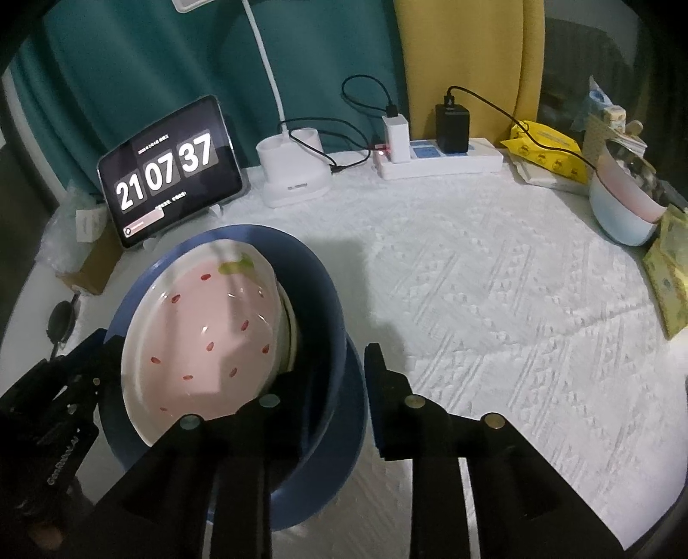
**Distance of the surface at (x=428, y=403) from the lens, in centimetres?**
It's 7.4 cm away.

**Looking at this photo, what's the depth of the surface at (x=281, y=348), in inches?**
It's 3.9 in away.

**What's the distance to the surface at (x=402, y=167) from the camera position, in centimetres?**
Around 32.7 cm.

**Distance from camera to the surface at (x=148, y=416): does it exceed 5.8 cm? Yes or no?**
yes

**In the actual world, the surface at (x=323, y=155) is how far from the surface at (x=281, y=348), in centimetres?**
Approximately 30.7 cm.

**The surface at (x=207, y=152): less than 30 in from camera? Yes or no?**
yes

